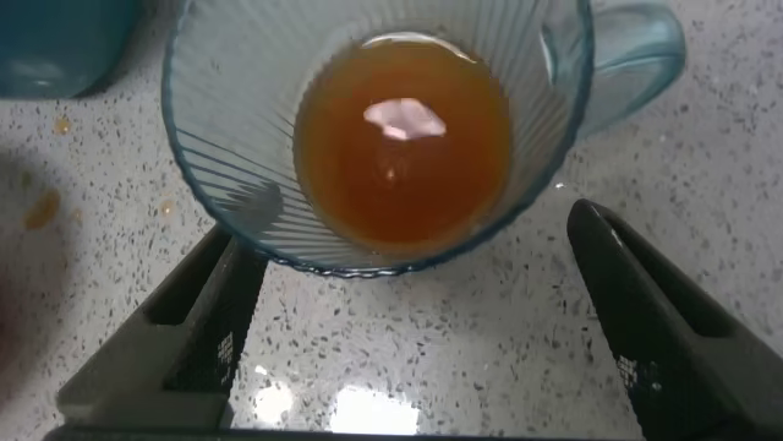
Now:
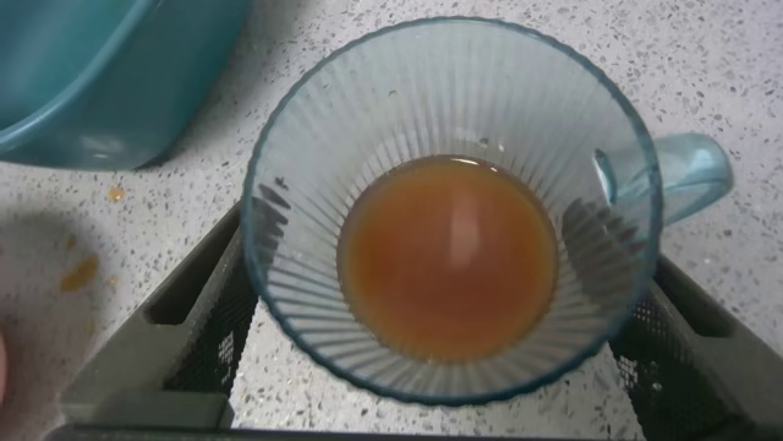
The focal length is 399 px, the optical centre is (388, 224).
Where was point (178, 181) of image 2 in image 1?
[125, 107]
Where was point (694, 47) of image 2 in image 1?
out of view
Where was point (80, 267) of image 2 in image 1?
[41, 204]
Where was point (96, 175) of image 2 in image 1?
[37, 108]
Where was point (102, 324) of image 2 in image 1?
[74, 256]
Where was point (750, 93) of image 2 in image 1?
out of view
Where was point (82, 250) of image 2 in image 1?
[40, 187]
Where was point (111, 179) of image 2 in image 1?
[55, 110]
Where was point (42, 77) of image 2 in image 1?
out of view
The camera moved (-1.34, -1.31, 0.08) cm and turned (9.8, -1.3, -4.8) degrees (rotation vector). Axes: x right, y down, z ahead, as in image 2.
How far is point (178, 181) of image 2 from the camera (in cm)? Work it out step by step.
In image 1: (125, 107)
Lens distortion: small
With the camera's turn undone = (125, 107) rotated by (-9.8, 1.3, 4.8) degrees = (155, 159)
Parallax in x = 155 - 178 = -23 px
Pixels from centre = 155 - 388 = -233 px
Depth = (focal length * move right - pixels from centre * move ahead) / parallax = (399 * (-1.34) - (-233) * 0.08) / (-23) = (-534.66 - (-18.64)) / (-23) = -516.02 / (-23) = 22.4 cm
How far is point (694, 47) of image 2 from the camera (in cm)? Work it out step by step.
In image 1: out of view, so can't triangulate
Depth by eye: about 19.8 cm
